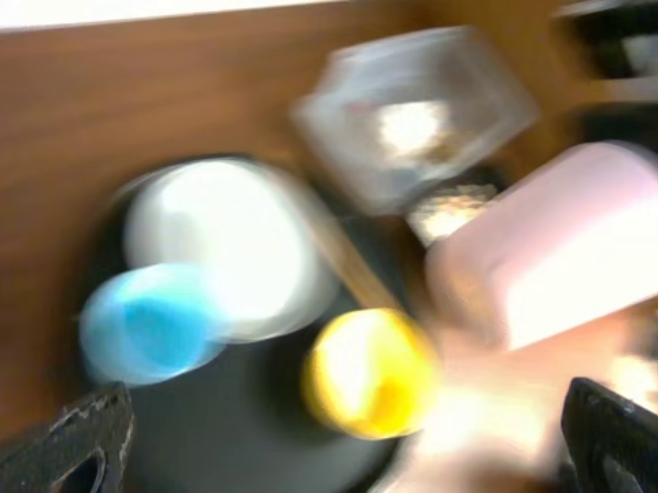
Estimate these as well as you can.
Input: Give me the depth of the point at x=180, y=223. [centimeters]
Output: Approximately 43.0 centimeters.
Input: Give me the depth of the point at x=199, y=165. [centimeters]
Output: Approximately 44.6 centimeters.
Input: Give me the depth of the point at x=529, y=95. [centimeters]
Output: Approximately 80.1 centimeters.
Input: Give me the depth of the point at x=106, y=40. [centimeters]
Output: Approximately 48.5 centimeters.
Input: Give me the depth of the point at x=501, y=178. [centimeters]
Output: Approximately 74.9 centimeters.
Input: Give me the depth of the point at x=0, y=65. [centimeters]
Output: Approximately 41.6 centimeters.
